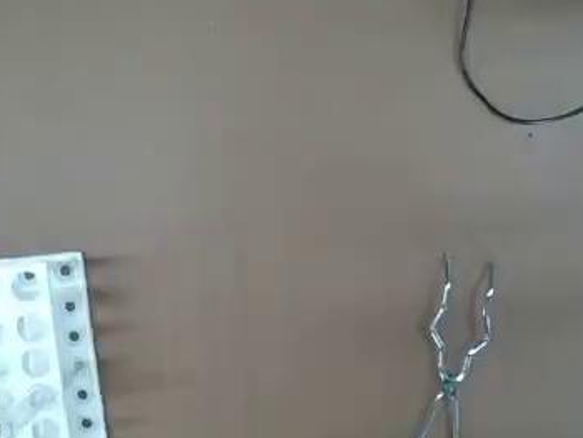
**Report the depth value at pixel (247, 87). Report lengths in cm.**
about 57.3 cm

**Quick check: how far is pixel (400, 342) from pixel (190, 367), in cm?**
about 19.2 cm

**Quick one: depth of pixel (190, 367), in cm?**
about 58.2 cm

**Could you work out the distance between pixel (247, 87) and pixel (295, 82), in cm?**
about 4.2 cm

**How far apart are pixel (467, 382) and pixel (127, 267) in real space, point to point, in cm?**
about 32.6 cm

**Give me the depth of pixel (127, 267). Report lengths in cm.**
about 57.8 cm

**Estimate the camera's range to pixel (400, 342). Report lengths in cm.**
about 58.5 cm

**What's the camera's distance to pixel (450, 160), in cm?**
about 57.9 cm

